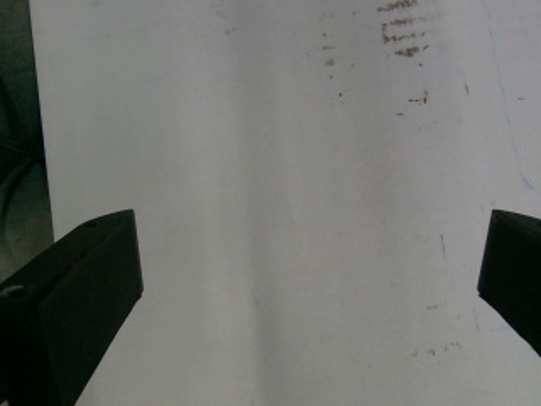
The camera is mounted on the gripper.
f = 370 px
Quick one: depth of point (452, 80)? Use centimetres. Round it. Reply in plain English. I'd estimate 24 cm.
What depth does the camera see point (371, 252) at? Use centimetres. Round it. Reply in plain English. Point (371, 252) sits about 23 cm away.
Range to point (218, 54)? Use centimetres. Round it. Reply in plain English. It's roughly 23 cm from the lens.
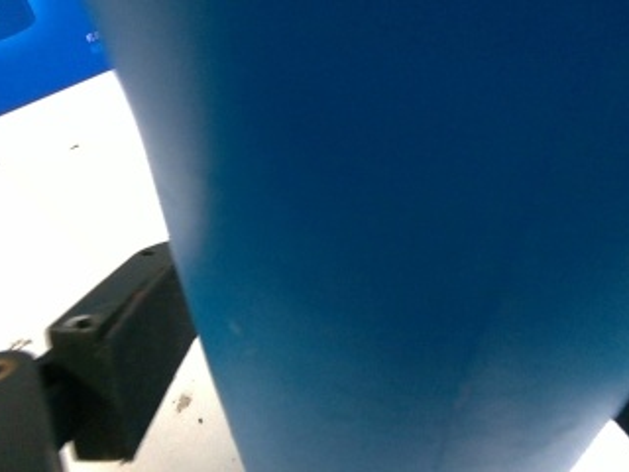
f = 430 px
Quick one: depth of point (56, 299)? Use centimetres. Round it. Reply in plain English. I'd estimate 19 cm.
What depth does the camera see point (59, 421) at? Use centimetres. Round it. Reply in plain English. Point (59, 421) sits about 7 cm away.
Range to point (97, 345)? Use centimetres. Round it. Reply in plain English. It's roughly 7 cm from the lens.
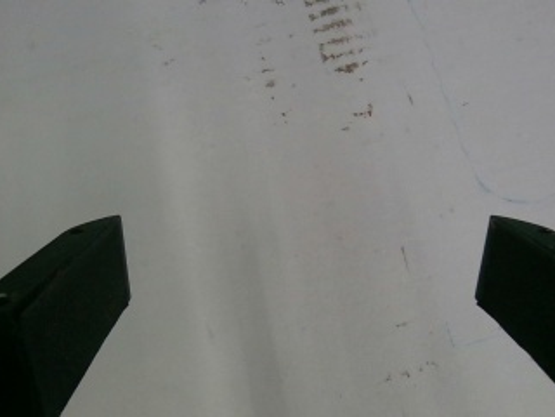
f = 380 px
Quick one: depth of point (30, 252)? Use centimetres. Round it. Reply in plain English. I'd estimate 21 cm.
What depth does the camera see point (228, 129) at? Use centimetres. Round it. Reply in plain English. Point (228, 129) sits about 24 cm away.
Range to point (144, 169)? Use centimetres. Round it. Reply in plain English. It's roughly 23 cm from the lens.
